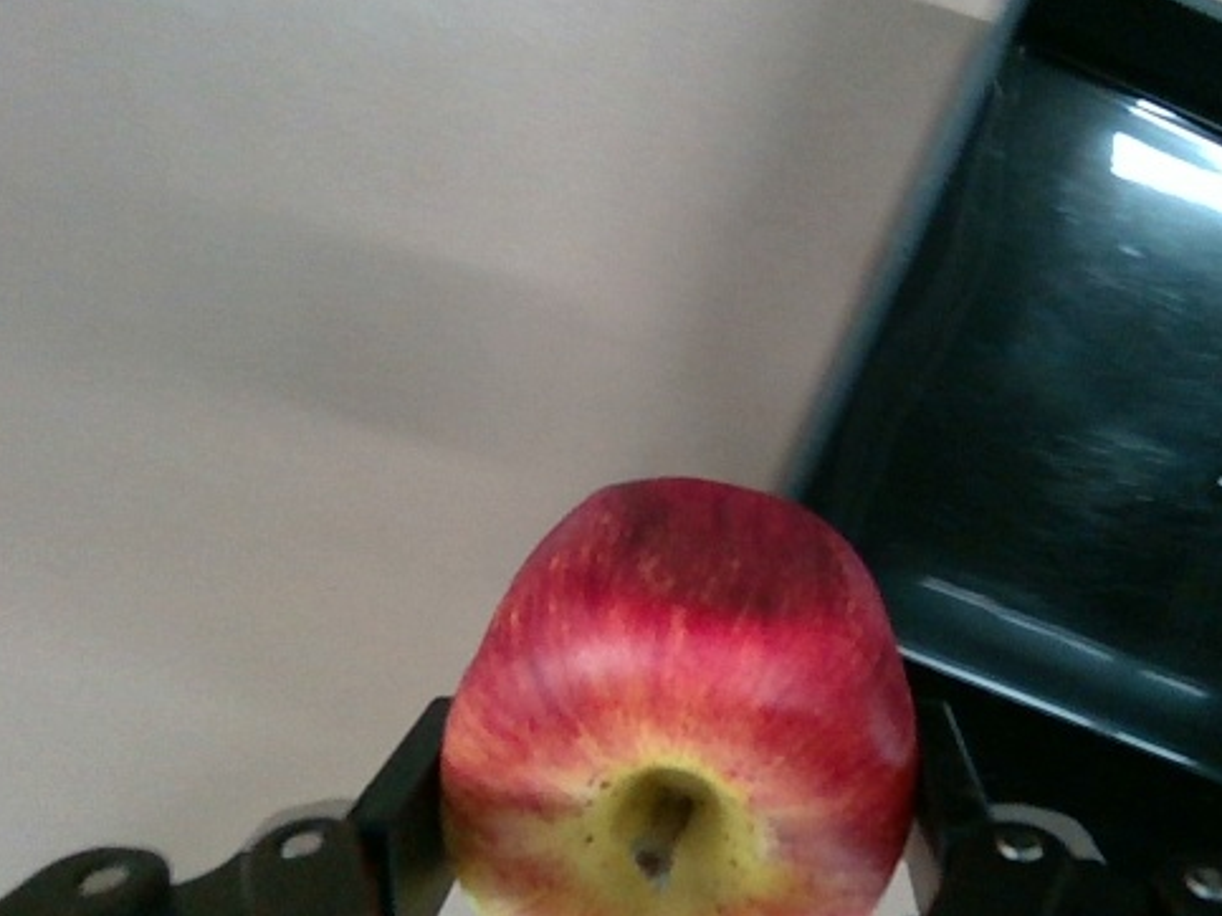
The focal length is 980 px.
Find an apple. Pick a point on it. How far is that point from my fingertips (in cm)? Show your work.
Where the fingertips would meet: pixel (687, 773), depth ~ 16.4 cm
Apple: pixel (684, 735), depth ~ 12.2 cm
Forward = object depth - fingertip depth = 12.2 - 16.4 = -4.2 cm
Right of the fingertips ~ 0.2 cm
Down from the fingertips ~ -2.1 cm
Distance = sqrt(forward**2 + right**2 + down**2) = sqrt((-4.2)**2 + 0.2**2 + (-2.1)**2) = 4.7 cm
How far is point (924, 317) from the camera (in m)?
0.341
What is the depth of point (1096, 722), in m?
0.382
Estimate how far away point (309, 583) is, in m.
0.394
